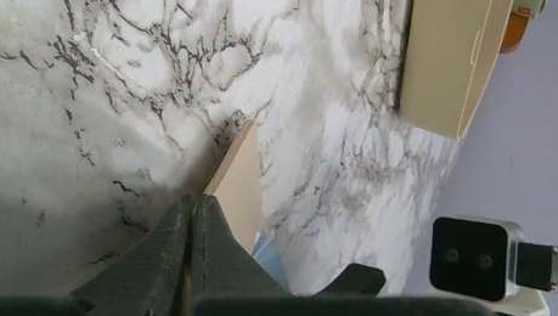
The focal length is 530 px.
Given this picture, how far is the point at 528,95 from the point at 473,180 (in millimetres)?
170

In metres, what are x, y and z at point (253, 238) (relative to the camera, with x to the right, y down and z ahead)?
(-0.011, 0.032, 0.215)

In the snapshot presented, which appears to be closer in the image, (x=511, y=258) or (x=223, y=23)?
(x=223, y=23)

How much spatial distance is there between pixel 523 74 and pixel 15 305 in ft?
3.229

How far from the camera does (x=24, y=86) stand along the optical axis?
9.8cm

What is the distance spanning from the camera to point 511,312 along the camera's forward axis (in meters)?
0.282

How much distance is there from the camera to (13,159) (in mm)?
102

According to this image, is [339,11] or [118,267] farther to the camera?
[339,11]

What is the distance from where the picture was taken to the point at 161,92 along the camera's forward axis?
0.137m

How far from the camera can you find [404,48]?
1.141 feet

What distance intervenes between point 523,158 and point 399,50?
2.013ft

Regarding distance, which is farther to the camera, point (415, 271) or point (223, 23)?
point (415, 271)

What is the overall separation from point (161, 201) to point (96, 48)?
5.8 centimetres

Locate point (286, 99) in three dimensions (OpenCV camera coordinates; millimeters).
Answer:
(2, -24, 211)

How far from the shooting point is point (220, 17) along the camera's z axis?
15.0cm

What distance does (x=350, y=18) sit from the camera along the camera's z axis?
0.797 feet

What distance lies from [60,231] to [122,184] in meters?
0.021

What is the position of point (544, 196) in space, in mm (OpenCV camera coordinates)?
(394, 56, 842)

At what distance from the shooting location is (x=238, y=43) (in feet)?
0.535

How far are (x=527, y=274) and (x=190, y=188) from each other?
0.204 metres

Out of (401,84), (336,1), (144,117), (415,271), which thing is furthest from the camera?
(415,271)

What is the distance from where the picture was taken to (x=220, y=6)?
5.83 inches

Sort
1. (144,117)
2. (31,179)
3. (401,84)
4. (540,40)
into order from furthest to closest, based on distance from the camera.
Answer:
(540,40) > (401,84) > (144,117) > (31,179)
